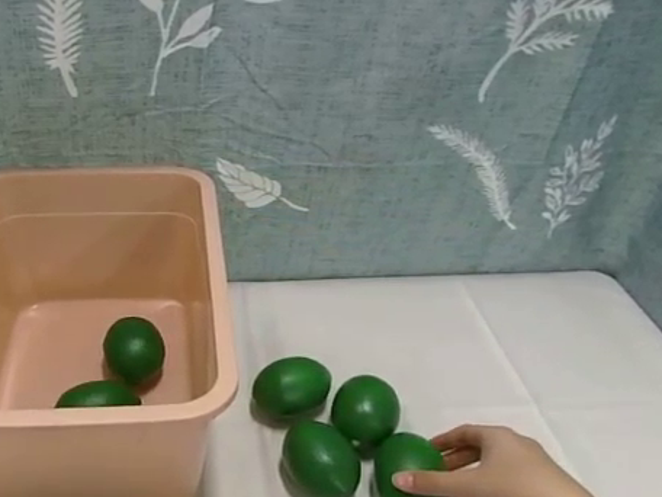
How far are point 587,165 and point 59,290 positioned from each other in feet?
1.83

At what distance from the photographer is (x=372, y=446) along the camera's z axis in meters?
0.63

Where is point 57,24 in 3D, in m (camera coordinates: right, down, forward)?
(-0.214, -0.197, 0.531)

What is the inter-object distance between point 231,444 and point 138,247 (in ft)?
0.79

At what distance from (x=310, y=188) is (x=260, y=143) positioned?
77 mm

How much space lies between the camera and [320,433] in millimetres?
603

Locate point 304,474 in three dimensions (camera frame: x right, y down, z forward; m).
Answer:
(-0.023, 0.198, 0.586)

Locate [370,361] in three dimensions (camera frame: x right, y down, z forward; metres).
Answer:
(0.036, 0.123, 0.737)

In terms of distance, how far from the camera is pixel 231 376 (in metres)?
0.49

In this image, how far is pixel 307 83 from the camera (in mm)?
629

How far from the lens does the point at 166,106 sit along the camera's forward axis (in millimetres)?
622

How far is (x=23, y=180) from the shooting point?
2.061 ft

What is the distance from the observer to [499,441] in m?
0.56

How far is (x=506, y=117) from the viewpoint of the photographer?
708mm

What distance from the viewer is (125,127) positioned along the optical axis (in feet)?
2.05
